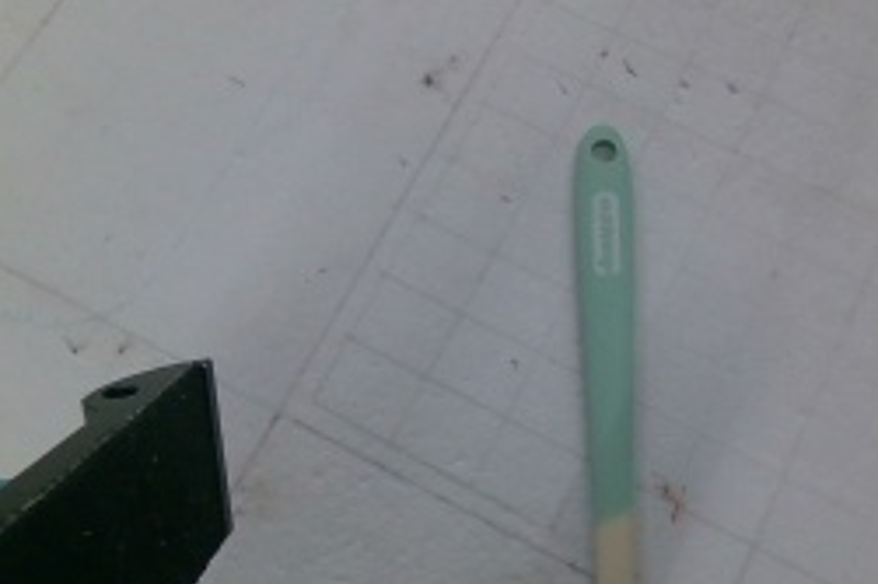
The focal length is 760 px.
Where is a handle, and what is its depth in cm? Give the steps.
Position in the image: (599, 173)
Opposite edges: (603, 127), (603, 522)
Apparent size = 522 - 127 = 395 px
True size: about 11.1 cm
Distance = focal length * true size / apparent size = 760 * 11.1 / 395 = 21.4 cm
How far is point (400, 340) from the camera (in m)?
0.206
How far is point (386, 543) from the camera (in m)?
0.194
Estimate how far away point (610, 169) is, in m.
0.217
